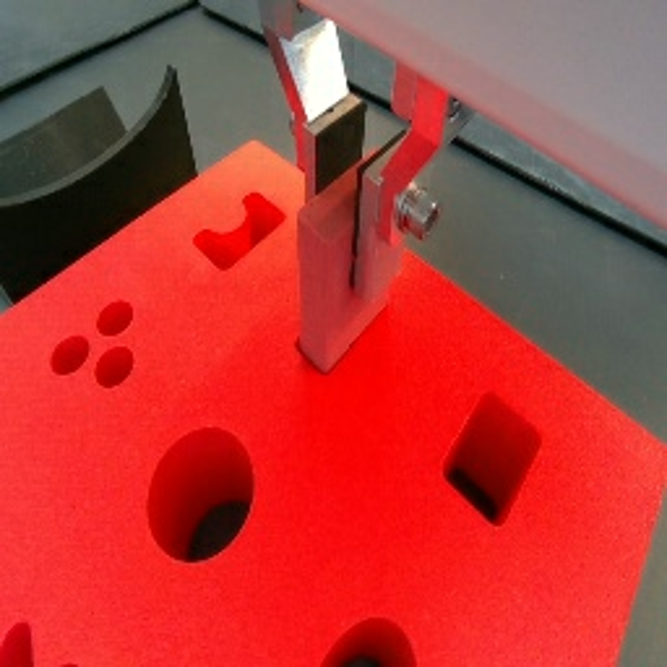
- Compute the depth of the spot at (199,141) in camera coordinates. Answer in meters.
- 0.326 meters
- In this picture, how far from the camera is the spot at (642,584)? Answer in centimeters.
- 16.9 centimeters
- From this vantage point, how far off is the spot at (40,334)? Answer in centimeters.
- 16.9 centimeters
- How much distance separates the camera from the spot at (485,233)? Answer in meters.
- 0.276 meters
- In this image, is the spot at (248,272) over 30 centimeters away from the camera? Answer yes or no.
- no
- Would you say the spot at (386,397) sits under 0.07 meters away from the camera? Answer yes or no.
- no
